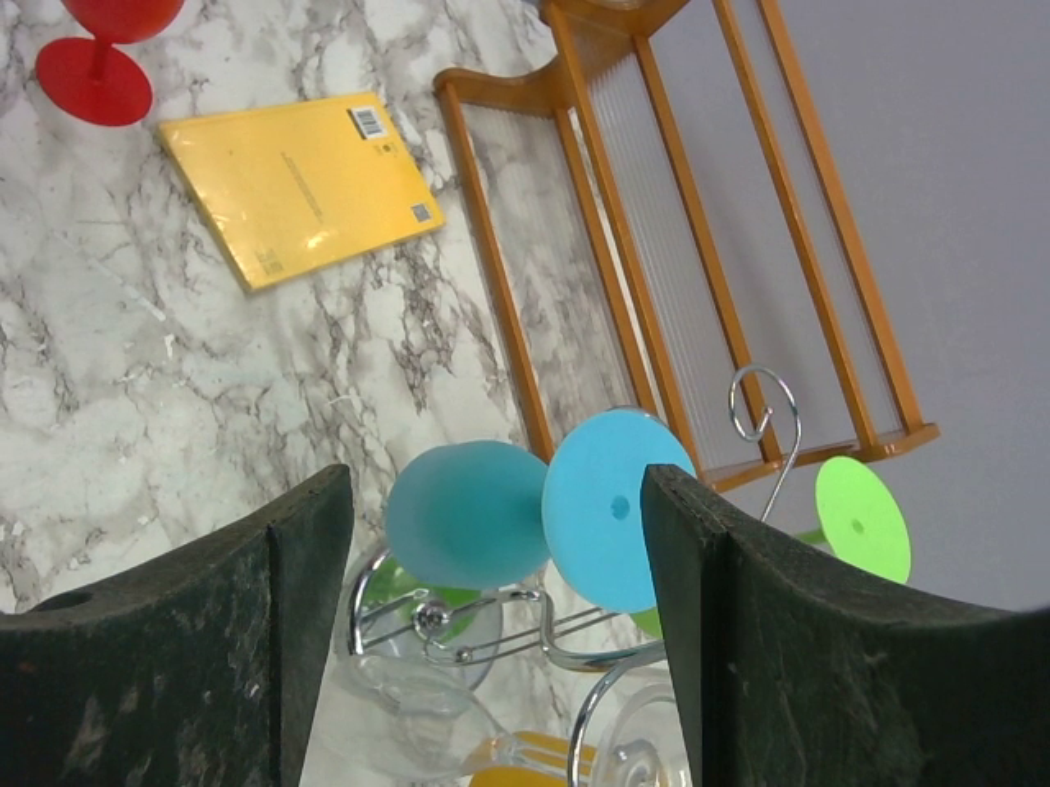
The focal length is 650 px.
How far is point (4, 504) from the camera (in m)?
0.395
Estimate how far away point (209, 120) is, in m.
0.526
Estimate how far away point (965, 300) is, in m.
0.571
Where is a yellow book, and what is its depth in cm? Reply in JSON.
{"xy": [312, 184], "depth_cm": 56.8}
